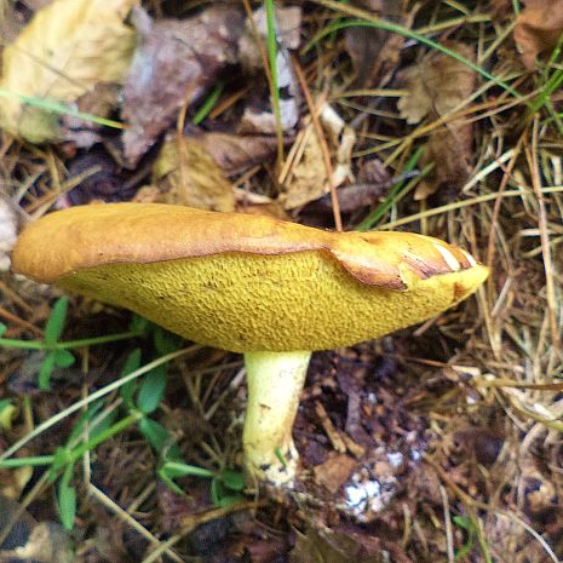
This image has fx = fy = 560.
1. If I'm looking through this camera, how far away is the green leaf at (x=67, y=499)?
113 mm
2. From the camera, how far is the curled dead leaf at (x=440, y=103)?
131 mm
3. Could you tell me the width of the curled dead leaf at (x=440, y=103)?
16 mm
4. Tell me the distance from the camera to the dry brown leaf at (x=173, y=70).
137 mm
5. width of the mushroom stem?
11 mm
